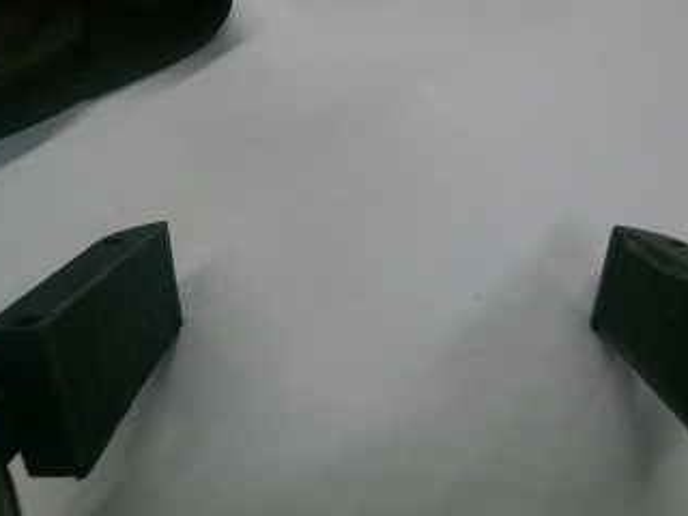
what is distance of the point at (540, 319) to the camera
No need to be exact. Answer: roughly 10 cm
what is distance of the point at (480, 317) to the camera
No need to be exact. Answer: roughly 10 cm
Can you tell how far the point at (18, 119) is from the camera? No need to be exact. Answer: roughly 12 cm
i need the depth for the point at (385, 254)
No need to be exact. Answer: roughly 11 cm
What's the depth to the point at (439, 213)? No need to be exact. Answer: roughly 11 cm
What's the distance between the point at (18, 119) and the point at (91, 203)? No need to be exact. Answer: roughly 3 cm
